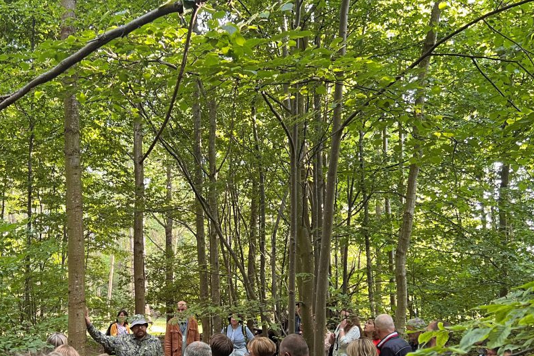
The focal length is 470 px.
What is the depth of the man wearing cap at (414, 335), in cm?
556.6
